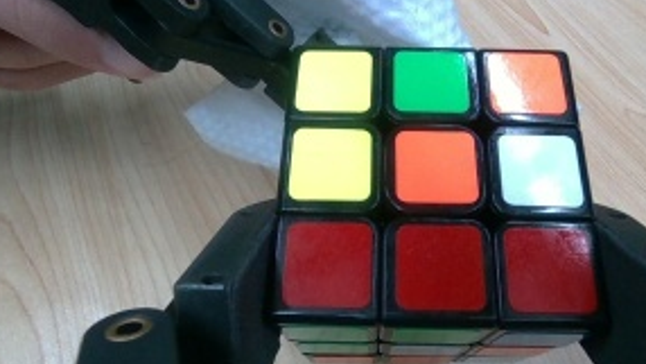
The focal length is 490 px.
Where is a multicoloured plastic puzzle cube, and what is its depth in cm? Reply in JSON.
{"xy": [434, 270], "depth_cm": 7.5}
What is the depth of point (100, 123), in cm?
22.1
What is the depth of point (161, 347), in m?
0.061
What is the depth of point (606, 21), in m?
0.282
